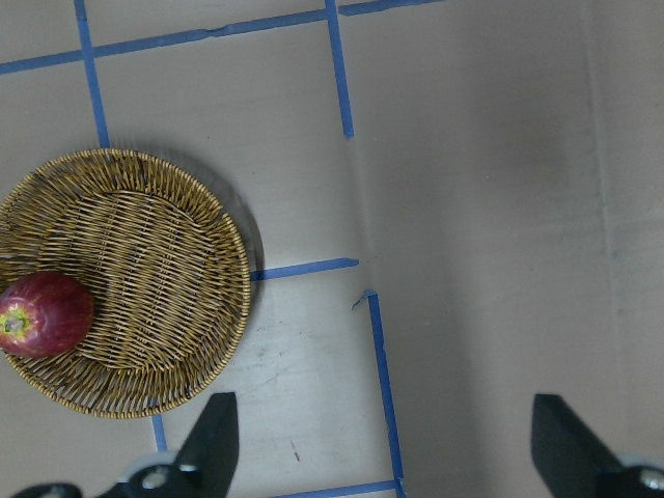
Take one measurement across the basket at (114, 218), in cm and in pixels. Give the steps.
Physical span ≈ 25.1 cm
Edge pixels: (125, 150), (125, 417)
Span in the image = 417 − 150 = 267 px
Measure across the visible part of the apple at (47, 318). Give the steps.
Physical span ≈ 7.5 cm
Edge pixels: (47, 271), (47, 356)
Span in the image = 356 − 271 = 85 px
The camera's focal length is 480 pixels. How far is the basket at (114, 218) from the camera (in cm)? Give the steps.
Distance from the camera = focal length × physical span ÷ span in the image = 480 × 25.1 ÷ 267 = 45.1 cm
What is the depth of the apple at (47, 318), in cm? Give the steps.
Distance from the camera = focal length × physical span ÷ span in the image = 480 × 7.5 ÷ 85 = 42.4 cm
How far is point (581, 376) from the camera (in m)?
0.483
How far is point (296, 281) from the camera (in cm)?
47.6
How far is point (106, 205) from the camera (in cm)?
46.5
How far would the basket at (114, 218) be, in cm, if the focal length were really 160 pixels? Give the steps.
Distance from the camera = focal length × physical span ÷ span in the image = 160 × 25.1 ÷ 267 = 15.0 cm
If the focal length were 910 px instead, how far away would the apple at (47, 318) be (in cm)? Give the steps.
Distance from the camera = focal length × physical span ÷ span in the image = 910 × 7.5 ÷ 85 = 80.3 cm
